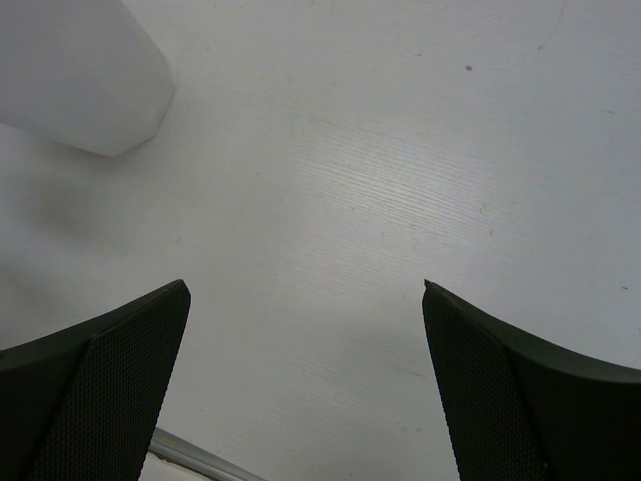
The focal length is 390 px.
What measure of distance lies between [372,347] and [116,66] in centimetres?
37.6

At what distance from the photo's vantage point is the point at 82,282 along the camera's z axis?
1.563ft

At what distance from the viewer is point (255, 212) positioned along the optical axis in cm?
44.4

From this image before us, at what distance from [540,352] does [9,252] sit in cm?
61.7

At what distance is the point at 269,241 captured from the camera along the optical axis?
436mm

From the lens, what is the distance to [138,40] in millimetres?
404

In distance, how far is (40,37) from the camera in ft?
0.981

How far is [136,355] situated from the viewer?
0.109 m

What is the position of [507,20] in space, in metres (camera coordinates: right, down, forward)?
(0.201, -0.243, 0.418)

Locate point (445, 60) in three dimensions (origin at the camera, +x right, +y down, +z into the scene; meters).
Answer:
(0.136, -0.203, 0.425)

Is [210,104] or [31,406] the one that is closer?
[31,406]

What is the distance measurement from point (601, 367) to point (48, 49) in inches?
15.81

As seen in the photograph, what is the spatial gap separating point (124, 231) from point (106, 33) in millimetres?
217

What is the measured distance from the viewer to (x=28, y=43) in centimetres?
29.4

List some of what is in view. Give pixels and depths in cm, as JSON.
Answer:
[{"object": "white bin", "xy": [74, 71], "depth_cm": 33.8}, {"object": "bare white table", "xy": [401, 150], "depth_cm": 42.1}]

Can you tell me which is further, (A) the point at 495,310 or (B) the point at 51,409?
(A) the point at 495,310

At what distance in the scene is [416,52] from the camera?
43.2cm

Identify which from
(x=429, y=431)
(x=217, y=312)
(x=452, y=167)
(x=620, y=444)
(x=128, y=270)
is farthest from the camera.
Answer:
(x=128, y=270)
